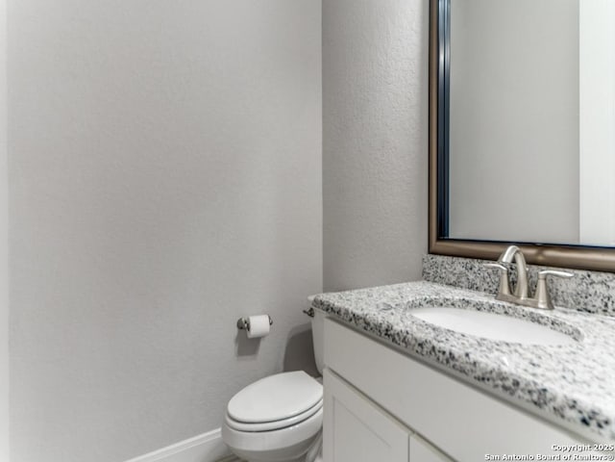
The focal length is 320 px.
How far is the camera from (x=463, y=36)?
43.8 inches

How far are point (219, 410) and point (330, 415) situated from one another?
0.89 meters

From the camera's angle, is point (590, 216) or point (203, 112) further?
point (203, 112)

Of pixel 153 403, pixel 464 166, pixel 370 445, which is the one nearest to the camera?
pixel 370 445

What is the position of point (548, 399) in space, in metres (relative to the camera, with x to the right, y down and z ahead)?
(0.31, 0.22, 0.41)

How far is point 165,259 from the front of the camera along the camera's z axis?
1.41 m

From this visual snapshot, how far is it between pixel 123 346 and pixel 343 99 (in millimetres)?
1539

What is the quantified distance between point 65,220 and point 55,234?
61 mm

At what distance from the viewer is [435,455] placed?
1.86ft

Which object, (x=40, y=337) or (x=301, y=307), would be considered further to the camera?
(x=301, y=307)

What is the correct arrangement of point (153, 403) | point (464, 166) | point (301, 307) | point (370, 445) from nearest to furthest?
point (370, 445) → point (464, 166) → point (153, 403) → point (301, 307)

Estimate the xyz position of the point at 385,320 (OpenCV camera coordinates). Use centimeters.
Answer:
(17, 20, 70)

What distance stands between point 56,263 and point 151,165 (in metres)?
0.52

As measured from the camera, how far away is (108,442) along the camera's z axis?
1.30m

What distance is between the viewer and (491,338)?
2.71 feet

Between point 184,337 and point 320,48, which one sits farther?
point 320,48

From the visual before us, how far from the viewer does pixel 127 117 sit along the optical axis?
1.33 metres

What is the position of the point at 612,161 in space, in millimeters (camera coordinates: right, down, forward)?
(748, -171, 781)

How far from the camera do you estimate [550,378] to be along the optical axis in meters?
0.44

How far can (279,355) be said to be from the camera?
1.71 metres

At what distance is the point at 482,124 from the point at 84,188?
1.49 metres

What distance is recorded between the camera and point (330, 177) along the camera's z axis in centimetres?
177

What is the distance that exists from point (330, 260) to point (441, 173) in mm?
794
